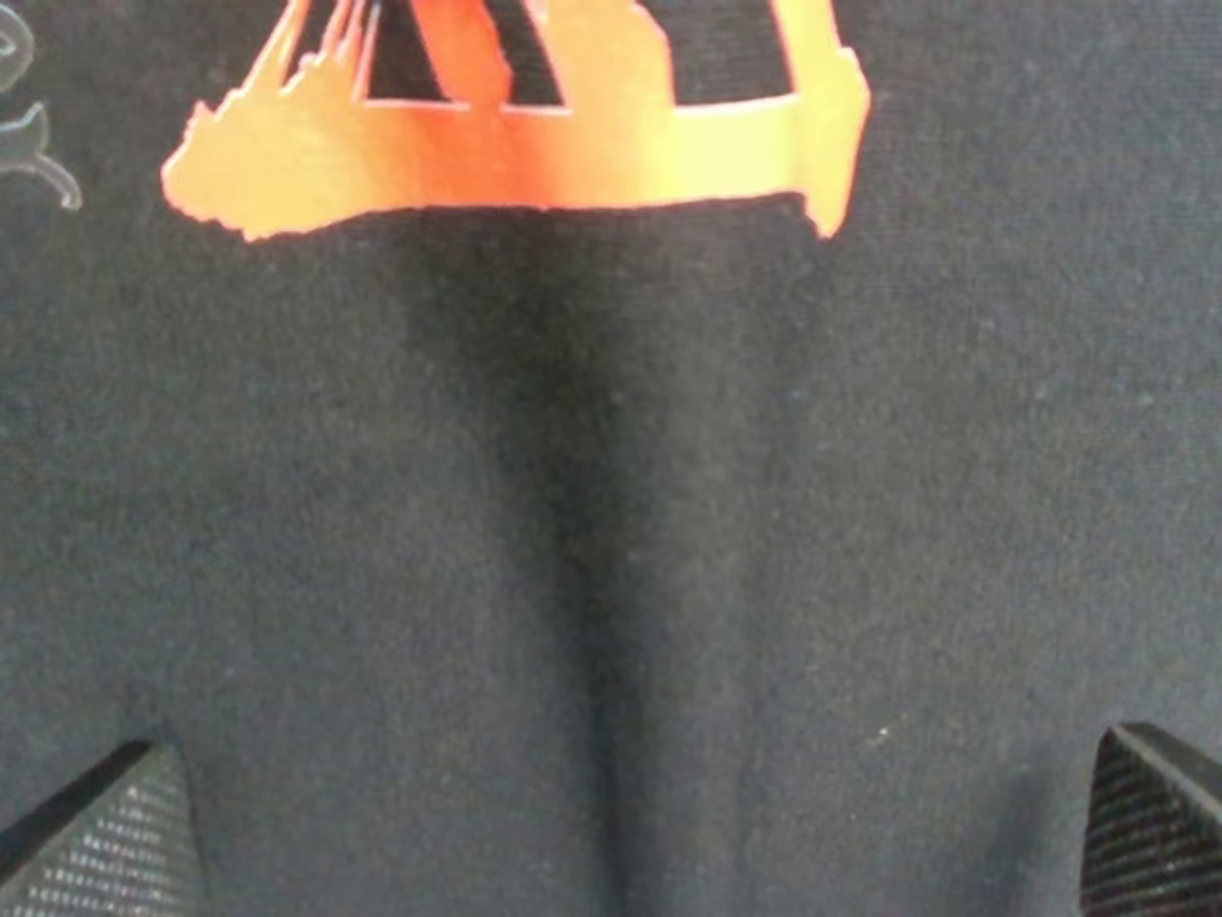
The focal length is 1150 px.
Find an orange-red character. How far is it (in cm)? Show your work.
Position in the image: (518, 134)
Edge pixels: (189, 120), (865, 120)
Size in the image = 865 − 189 = 676 px
Real size ≈ 5.8 cm
Depth = focal length × real size ÷ size in the image = 1150 × 5.8 ÷ 676 = 9.9 cm
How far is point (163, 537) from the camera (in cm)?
11.1
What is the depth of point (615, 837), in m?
0.131
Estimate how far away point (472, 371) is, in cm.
10.7
